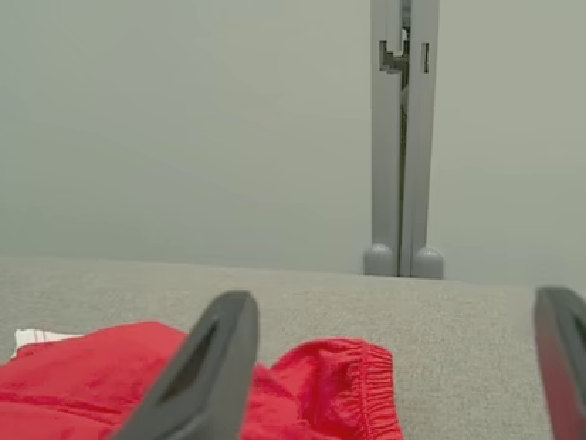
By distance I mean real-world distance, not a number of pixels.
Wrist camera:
distance between point <478, 87> and point <179, 213> - 428 mm
point <231, 26> range from camera - 857 mm
proximity winner point <195, 389> vs point <179, 213> - point <195, 389>
3D distance between point <195, 389> and point <477, 159> - 798 mm
camera depth of point <200, 83> - 893 mm
